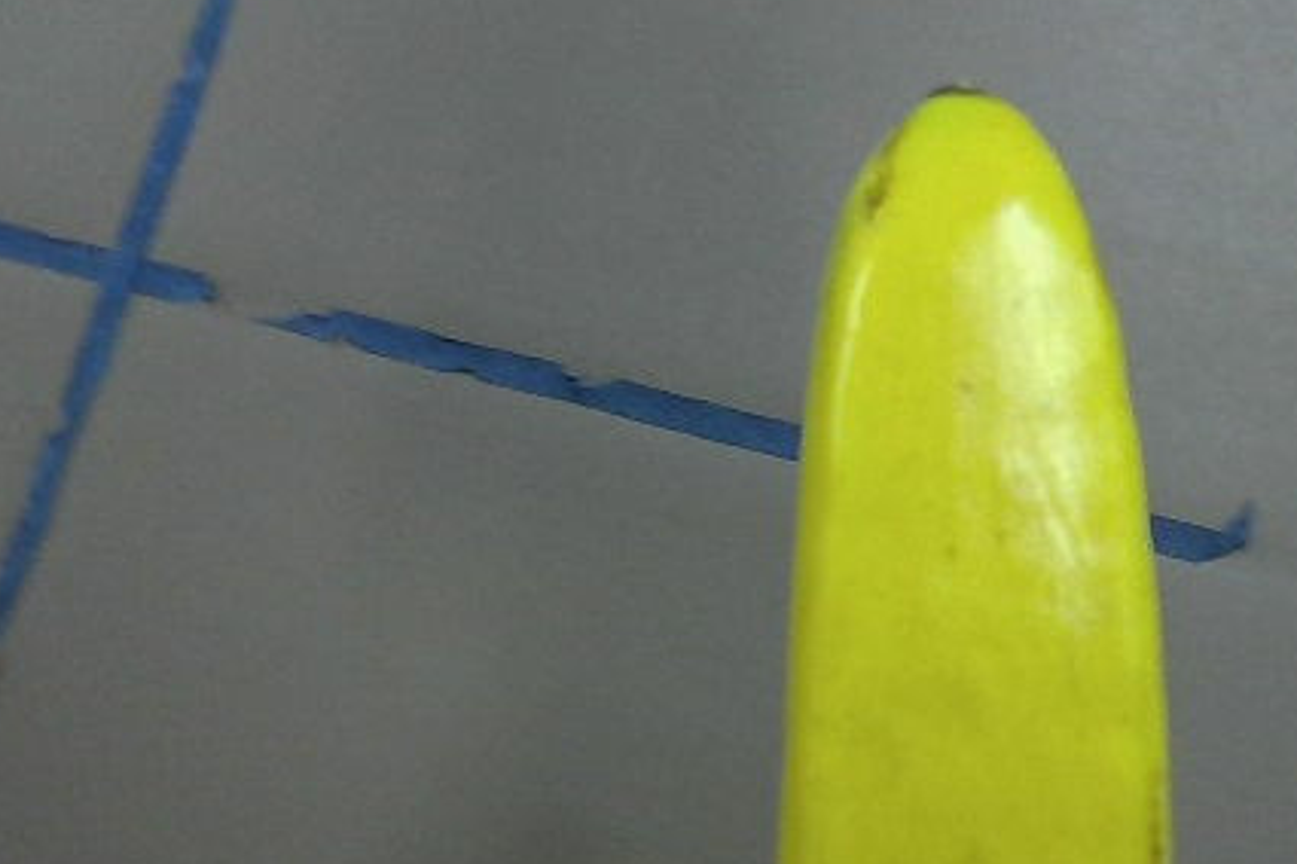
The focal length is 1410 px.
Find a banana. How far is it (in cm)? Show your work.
Pixel: (978, 810)
Endpoints: (788, 680), (1161, 680)
Span in pixels = 1161 - 788 = 373 px
Real span ≈ 3.4 cm
Distance = focal length · real span / span in pixels = 1410 · 3.4 / 373 = 12.9 cm
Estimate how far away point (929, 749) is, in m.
0.123
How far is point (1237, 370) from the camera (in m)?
0.382
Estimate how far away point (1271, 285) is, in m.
0.387
